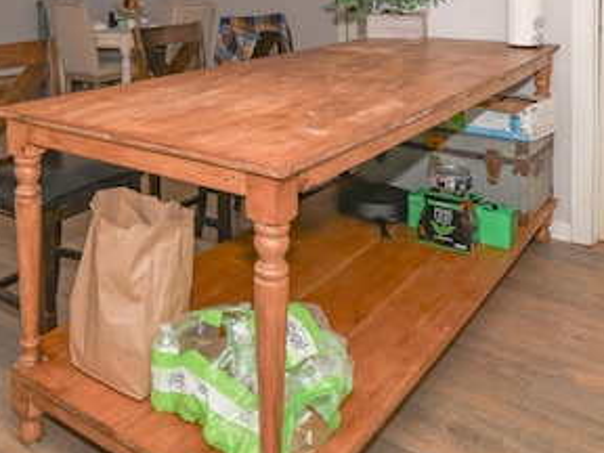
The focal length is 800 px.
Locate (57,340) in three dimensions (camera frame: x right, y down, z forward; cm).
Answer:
(-66, 30, 216)

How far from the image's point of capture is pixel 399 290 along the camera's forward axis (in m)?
2.55

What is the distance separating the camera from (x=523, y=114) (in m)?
3.07

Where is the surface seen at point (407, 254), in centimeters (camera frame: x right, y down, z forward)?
(37, 10, 285)

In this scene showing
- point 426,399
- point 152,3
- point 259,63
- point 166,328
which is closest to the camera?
point 166,328

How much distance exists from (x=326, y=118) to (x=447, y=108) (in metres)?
0.43

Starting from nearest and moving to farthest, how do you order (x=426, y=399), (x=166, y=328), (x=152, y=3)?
(x=166, y=328)
(x=426, y=399)
(x=152, y=3)

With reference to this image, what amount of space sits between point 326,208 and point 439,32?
1039 mm

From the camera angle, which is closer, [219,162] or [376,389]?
[219,162]

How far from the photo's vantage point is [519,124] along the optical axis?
3086mm

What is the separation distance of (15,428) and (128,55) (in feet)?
14.3

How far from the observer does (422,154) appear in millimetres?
3377

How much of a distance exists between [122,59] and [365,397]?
4794 millimetres

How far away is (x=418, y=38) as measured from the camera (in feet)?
11.6

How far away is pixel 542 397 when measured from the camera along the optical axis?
7.59 feet

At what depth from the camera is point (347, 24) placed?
6.58 m

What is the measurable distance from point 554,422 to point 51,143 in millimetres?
1491

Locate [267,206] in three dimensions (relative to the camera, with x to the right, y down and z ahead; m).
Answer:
(-0.06, -0.04, 1.44)

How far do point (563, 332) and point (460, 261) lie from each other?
0.41 metres

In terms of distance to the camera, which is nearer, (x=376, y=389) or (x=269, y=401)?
(x=269, y=401)

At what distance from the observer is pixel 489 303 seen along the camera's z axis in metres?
2.91

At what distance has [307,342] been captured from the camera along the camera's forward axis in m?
1.84

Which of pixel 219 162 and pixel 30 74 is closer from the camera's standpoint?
pixel 219 162
